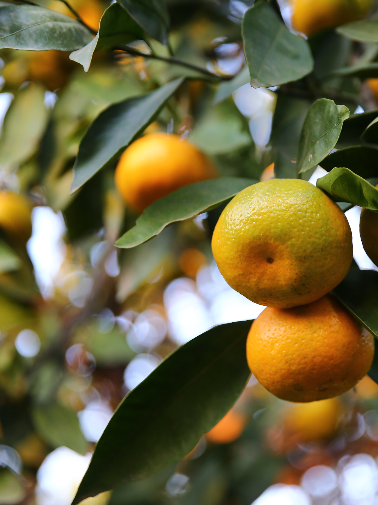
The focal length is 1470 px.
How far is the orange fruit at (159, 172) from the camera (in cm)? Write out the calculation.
Edges: (116, 187), (198, 148)
Real span ≈ 4.4 cm
Span in the image = √((198 - 116)² + (187 - 148)²) = 91 px
Depth = focal length · real span / span in the image = 1470 · 4.4 / 91 = 71.1 cm
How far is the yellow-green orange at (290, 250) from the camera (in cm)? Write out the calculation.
Edges: (211, 242), (352, 242)
Real span ≈ 5.5 cm
Span in the image = 352 - 211 = 141 px
Depth = focal length · real span / span in the image = 1470 · 5.5 / 141 = 57.3 cm
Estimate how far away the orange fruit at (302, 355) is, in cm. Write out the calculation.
Edges: (246, 347), (374, 347)
Real span ≈ 5.2 cm
Span in the image = 374 - 246 = 128 px
Depth = focal length · real span / span in the image = 1470 · 5.2 / 128 = 59.7 cm
